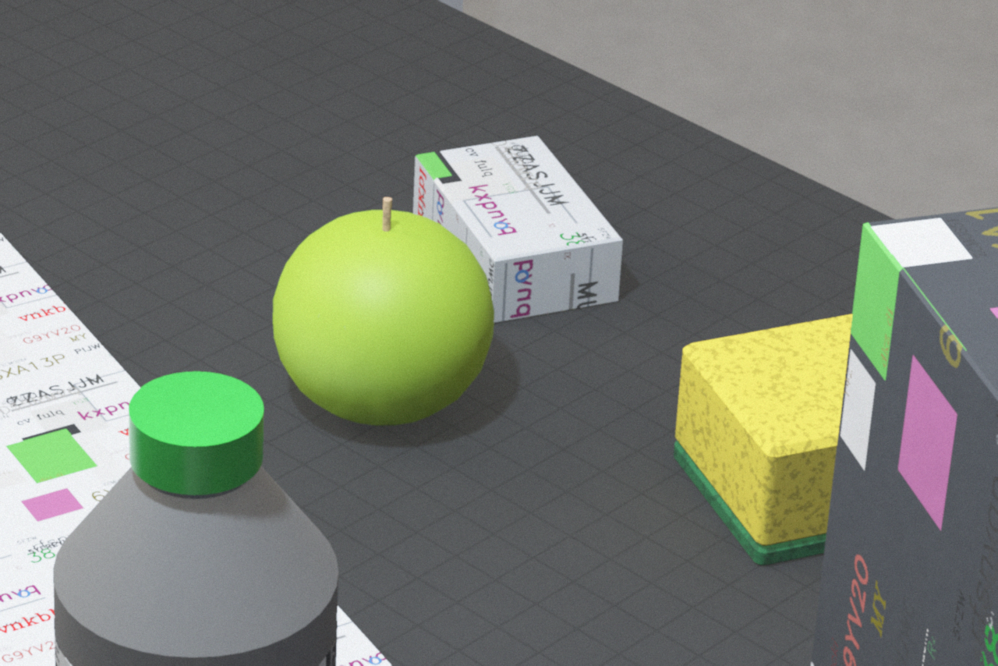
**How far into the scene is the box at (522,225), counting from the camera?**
1094 mm

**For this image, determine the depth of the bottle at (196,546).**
776 mm

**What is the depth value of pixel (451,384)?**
1017 mm

